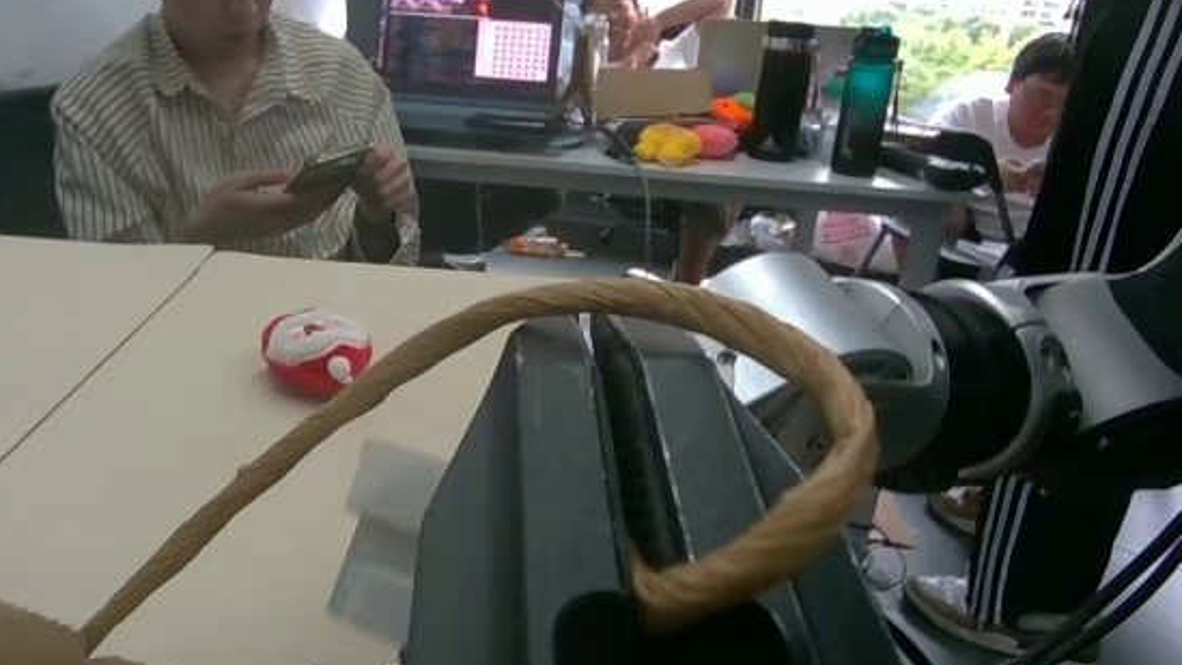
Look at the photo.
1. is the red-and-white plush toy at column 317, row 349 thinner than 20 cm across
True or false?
true
